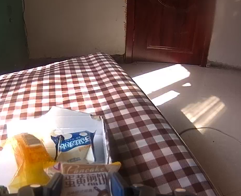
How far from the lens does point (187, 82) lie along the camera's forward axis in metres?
1.584

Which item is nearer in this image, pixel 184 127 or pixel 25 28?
pixel 184 127

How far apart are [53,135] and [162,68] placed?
5.299 ft

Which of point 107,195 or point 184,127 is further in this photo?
point 184,127

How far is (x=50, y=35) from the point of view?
4.910 feet

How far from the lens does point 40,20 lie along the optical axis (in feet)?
4.587

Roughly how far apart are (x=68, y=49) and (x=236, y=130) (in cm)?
143.8

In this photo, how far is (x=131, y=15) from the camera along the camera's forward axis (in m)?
1.586

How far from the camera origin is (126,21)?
5.253 feet

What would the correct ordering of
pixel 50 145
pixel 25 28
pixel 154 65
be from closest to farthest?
pixel 50 145 < pixel 25 28 < pixel 154 65

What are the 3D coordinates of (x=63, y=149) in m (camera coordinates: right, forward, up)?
(-0.073, 0.238, -0.066)

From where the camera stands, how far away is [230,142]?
0.983m

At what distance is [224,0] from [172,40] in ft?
2.623

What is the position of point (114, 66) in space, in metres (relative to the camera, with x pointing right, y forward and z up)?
(-0.016, 0.565, 0.094)

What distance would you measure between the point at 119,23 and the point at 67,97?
1355 mm

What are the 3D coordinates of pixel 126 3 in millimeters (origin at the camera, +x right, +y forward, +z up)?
(75, 1520, 806)

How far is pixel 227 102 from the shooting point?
1387 millimetres

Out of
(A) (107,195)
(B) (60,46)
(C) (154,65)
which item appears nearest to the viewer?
(A) (107,195)

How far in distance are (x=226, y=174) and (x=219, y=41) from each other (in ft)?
5.272

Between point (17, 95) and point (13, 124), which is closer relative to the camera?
point (13, 124)

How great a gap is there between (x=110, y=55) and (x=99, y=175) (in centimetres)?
167.3

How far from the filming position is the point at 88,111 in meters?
0.368

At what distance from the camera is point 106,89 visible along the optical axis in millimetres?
441
